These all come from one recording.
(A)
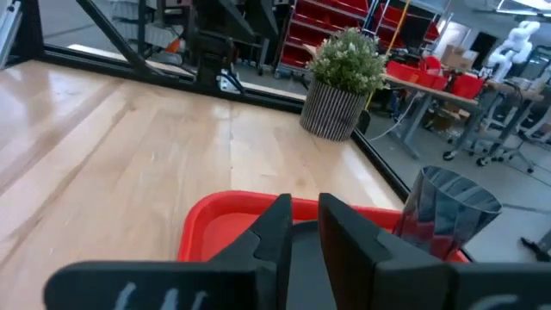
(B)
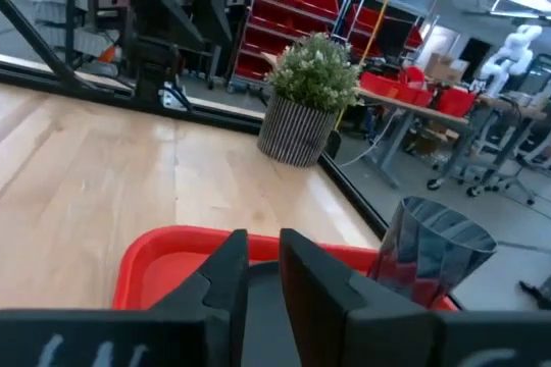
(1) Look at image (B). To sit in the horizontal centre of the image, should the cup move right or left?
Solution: Left.
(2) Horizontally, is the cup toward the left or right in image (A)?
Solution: Right.
